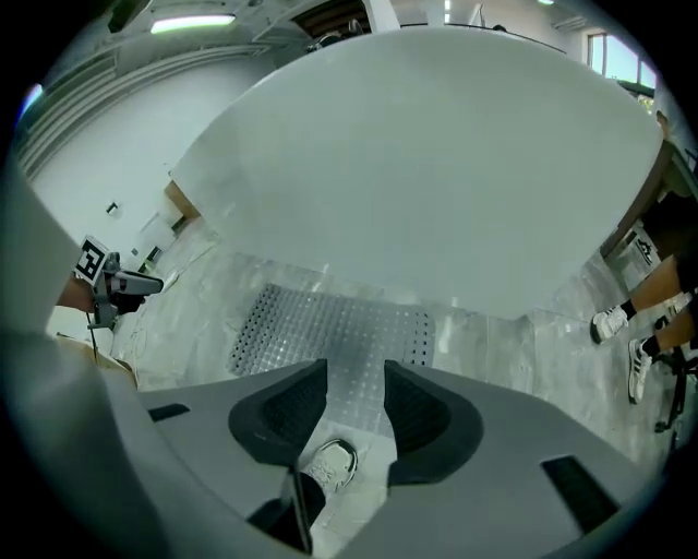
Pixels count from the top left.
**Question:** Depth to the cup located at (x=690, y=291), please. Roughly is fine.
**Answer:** not in frame

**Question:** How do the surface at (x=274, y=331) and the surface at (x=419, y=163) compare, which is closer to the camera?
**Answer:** the surface at (x=419, y=163)

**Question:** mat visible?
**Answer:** yep

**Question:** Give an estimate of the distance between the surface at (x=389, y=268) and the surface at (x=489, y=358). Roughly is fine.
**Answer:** approximately 15 inches

